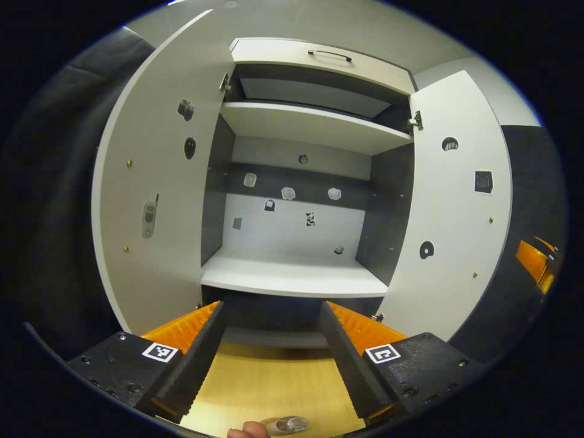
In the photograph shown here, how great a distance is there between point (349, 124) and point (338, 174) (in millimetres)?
244

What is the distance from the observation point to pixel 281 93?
50.5 cm

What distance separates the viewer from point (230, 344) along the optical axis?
1.532 ft

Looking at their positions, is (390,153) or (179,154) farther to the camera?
(390,153)

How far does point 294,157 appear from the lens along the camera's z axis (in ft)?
1.997

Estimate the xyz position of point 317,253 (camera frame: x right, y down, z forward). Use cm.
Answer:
(8.9, 13.7, 66.0)

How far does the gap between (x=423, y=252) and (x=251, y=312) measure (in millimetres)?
490

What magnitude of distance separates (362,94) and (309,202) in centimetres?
43.0

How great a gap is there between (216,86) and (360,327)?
1.466 ft

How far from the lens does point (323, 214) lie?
639mm

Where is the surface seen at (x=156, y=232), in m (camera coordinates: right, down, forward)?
(-0.165, 0.019, 0.196)

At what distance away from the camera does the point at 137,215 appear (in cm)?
15.5

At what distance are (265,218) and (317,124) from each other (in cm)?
37.0

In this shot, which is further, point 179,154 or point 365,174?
point 365,174

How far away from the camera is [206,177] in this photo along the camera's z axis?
37.7 centimetres

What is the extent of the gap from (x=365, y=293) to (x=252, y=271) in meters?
0.280

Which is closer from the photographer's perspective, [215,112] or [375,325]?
[375,325]

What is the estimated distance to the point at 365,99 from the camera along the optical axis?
1.491 feet

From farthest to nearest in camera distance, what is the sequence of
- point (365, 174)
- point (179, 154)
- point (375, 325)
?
point (365, 174)
point (179, 154)
point (375, 325)

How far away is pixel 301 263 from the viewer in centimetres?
56.1

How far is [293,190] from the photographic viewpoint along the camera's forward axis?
624 millimetres

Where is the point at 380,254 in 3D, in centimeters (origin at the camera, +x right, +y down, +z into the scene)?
(24.8, 11.0, 49.4)

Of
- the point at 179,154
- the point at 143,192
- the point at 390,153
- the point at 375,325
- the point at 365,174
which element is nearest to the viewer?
the point at 375,325
